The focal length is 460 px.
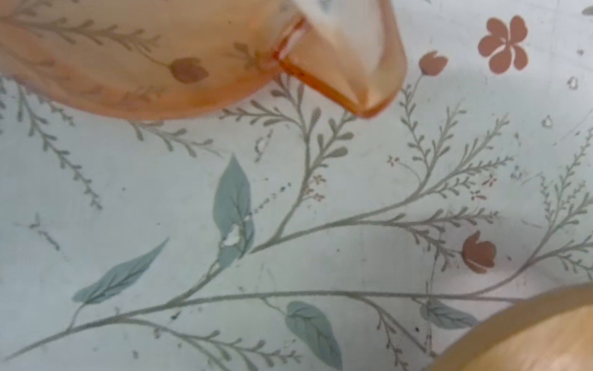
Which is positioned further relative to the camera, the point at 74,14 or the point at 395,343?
the point at 74,14

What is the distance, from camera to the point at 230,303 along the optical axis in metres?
0.142

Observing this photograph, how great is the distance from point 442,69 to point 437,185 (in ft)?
0.107

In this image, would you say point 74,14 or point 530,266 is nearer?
point 530,266

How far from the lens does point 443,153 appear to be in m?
0.137

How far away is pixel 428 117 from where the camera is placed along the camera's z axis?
0.139m

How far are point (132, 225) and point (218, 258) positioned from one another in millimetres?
24

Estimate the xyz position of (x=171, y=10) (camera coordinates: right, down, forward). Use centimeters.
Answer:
(-3.1, -4.4, 15.1)

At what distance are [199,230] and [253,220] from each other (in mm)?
15

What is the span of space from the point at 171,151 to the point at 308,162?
3.8 cm

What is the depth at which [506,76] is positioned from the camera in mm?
136

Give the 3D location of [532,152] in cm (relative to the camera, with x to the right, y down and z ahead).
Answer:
(7.2, -1.1, 13.2)

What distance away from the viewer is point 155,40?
5.89 inches

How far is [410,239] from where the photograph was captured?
13.6 centimetres

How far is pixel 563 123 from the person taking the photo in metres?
0.132

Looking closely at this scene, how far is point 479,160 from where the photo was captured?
0.442ft

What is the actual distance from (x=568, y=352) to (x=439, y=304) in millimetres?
70

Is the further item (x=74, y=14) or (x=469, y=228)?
(x=74, y=14)

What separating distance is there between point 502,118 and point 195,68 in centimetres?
8.9

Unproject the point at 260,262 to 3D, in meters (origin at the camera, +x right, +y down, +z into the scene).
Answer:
(-0.009, 0.021, 0.142)

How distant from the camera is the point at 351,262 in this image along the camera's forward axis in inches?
5.42
